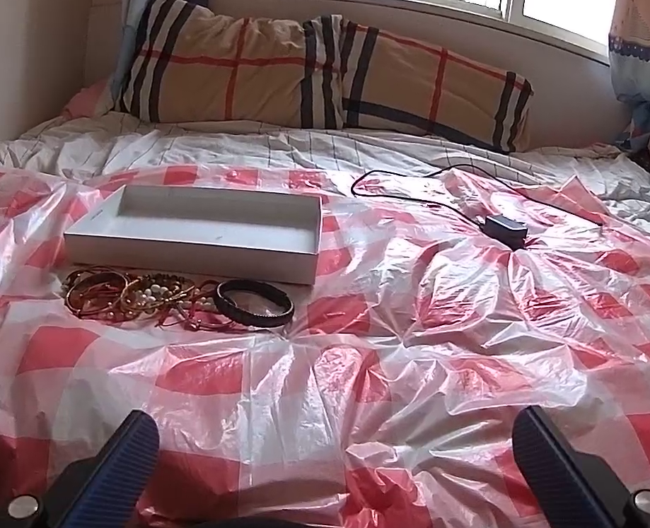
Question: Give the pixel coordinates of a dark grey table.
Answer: Not in view

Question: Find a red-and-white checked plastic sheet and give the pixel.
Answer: column 475, row 343

